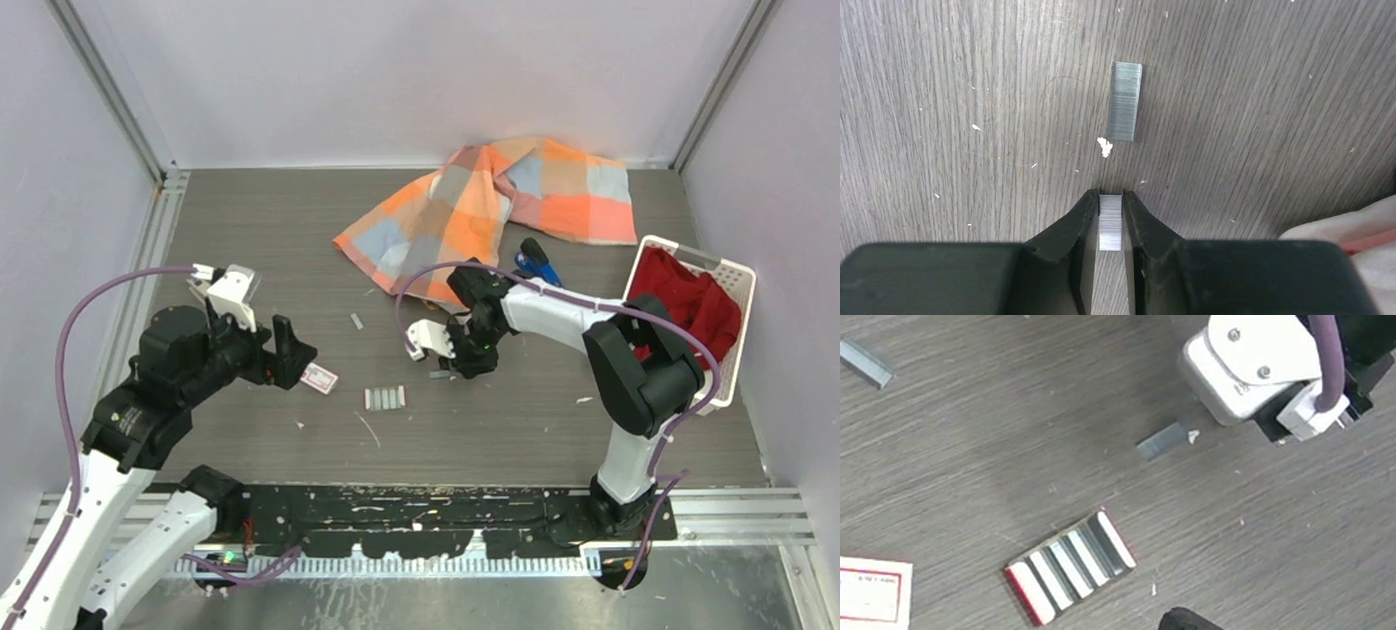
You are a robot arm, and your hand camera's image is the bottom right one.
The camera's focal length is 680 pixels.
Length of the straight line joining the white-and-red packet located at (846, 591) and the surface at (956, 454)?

approximately 4.1 inches

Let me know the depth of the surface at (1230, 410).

approximately 11.8 inches

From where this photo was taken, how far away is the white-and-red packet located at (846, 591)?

approximately 13.0 inches

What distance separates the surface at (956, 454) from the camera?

approximately 15.3 inches

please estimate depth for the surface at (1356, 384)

approximately 13.9 inches

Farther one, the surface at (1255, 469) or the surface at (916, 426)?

the surface at (1255, 469)

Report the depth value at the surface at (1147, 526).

approximately 16.8 inches

